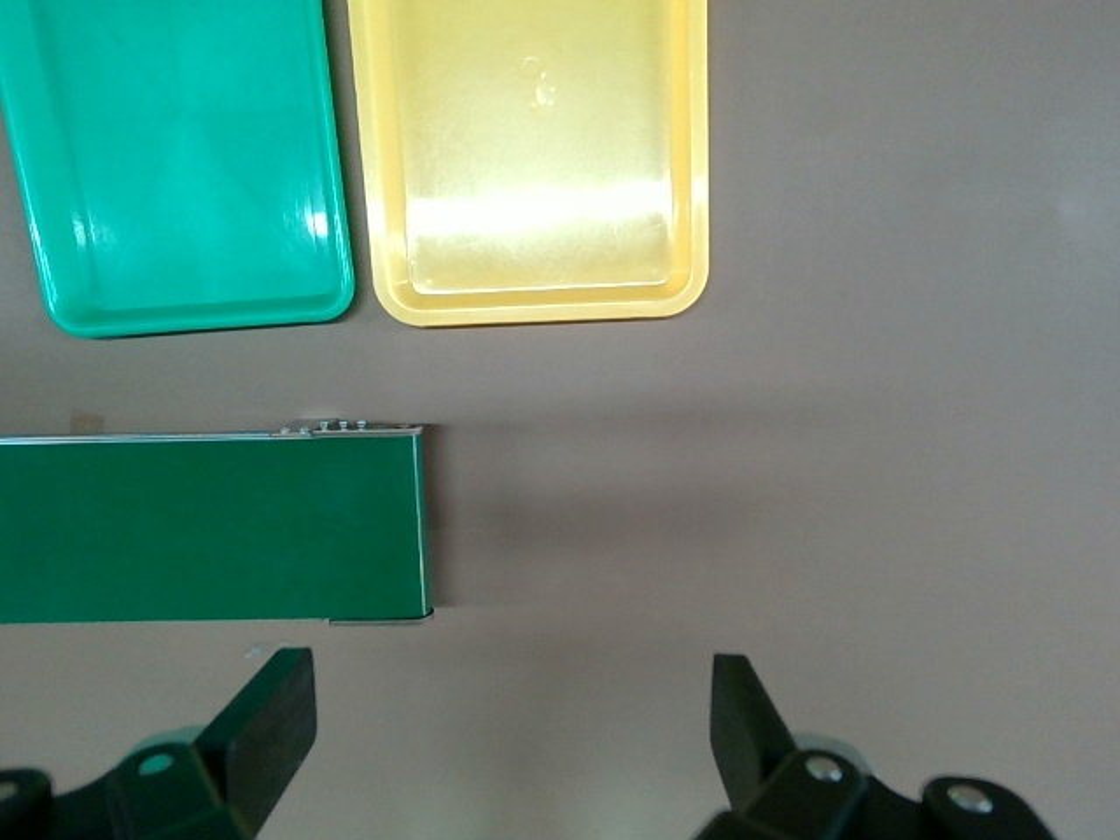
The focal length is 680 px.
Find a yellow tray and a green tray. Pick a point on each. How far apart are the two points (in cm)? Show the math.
Yellow tray: pixel (529, 165), depth ~ 54.3 cm
Green tray: pixel (175, 165), depth ~ 54.3 cm
Difference in the image plane ~ 28.6 cm
Depth difference = 54.3 - 54.3 = 0.0 cm
Total distance = sqrt(difference in the image plane**2 + depth difference**2) = sqrt(28.6**2 + 0.0**2) = 28.6 cm
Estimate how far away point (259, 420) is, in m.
0.582
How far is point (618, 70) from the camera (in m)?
0.528
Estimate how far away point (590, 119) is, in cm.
53.5
